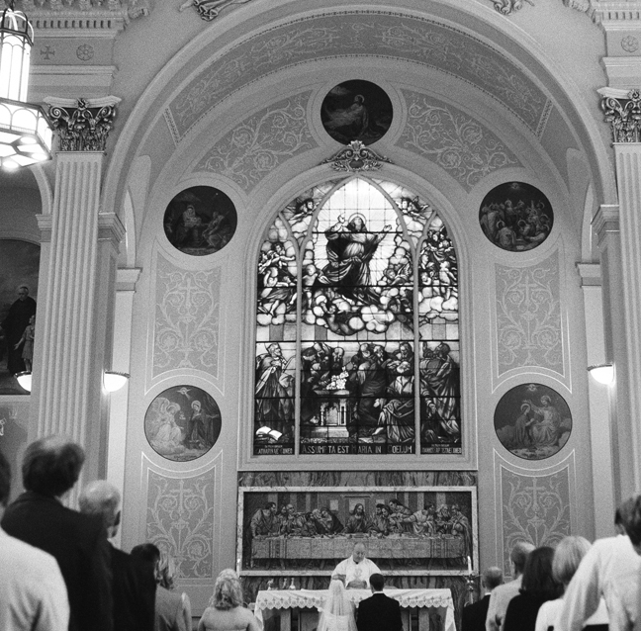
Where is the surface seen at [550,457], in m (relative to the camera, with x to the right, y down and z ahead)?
(3.05, 1.88, 15.04)

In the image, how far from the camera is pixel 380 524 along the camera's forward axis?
48.6 feet

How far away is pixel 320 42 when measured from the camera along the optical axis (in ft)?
49.6

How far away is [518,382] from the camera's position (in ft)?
50.4

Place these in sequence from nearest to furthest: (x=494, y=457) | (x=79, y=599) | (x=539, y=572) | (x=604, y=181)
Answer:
(x=79, y=599) → (x=539, y=572) → (x=604, y=181) → (x=494, y=457)

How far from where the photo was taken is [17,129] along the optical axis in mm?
8803

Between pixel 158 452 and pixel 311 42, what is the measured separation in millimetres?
5832

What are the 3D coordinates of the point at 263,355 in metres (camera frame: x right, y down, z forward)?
(-0.79, 0.56, 15.90)

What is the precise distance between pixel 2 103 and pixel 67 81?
4.15 metres

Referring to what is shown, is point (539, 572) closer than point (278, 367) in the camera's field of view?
Yes

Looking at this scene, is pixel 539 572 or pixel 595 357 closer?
pixel 539 572

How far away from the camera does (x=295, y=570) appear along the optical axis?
14604 mm

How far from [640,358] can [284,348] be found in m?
5.76

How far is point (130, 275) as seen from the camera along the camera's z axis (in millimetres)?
15711

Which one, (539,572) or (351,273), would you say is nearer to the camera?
(539,572)

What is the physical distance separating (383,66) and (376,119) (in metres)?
0.79

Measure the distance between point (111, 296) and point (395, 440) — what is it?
4.81 metres

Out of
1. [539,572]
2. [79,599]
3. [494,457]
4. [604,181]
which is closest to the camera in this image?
[79,599]

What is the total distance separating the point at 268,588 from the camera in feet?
47.4

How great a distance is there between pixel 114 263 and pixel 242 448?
12.3 ft

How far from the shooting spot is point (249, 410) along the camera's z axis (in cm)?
1553

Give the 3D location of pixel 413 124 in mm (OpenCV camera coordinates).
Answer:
(1347, -2757, 16335)

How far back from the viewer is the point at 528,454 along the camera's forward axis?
15.1 meters
